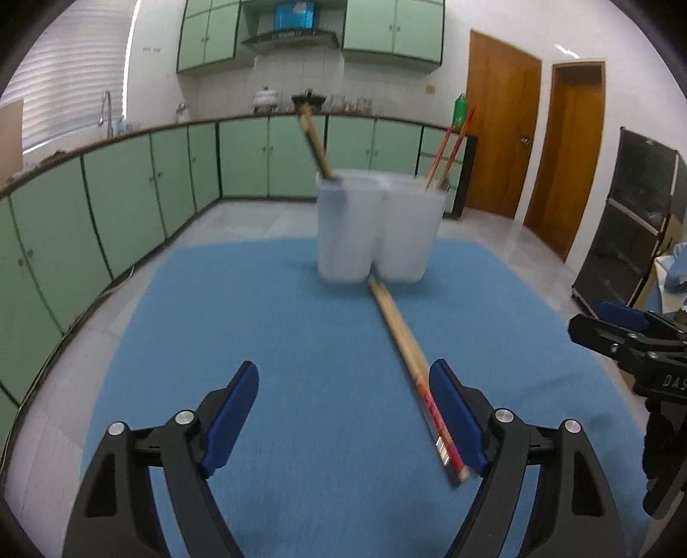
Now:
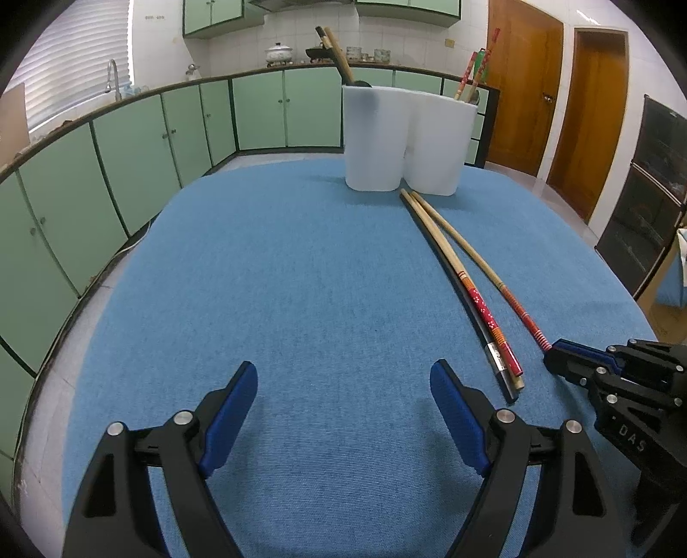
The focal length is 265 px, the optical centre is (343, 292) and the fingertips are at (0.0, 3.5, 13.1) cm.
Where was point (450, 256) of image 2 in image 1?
[409, 359]
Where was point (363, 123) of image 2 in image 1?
[335, 221]
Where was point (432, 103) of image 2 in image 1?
[401, 197]
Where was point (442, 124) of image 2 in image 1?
[411, 217]
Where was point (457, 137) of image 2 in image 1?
[425, 227]
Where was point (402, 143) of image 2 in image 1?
[371, 236]
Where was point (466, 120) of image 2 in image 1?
[435, 210]
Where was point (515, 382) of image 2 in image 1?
[458, 474]
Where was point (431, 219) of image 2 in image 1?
[395, 316]
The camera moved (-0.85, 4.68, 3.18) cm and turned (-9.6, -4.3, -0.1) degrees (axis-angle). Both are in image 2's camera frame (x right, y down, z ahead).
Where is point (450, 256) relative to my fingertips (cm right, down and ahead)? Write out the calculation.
Same point in image 1: (409, 359)
Lens distortion: too large to triangulate
Depth ≈ 19.2 cm
Right of the camera ≈ 8.3 cm
Down from the camera ≈ -2.7 cm
Offset = (right, down, depth) - fingertips = (8.3, -2.7, 19.2) - (0.0, 3.5, 13.1) = (8.3, -6.2, 6.1) cm
Is that point where the fingertips would close? no
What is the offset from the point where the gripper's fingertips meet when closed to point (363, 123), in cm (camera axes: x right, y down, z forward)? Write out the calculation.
Same point in image 1: (335, 221)
Lens distortion: too large to triangulate
Depth ≈ 22.2 cm
Right of the camera ≈ 2.0 cm
Down from the camera ≈ -16.7 cm
Offset = (right, down, depth) - fingertips = (2.0, -16.7, 22.2) - (0.0, 3.5, 13.1) = (2.0, -20.2, 9.1) cm
Is that point where the fingertips would close? no
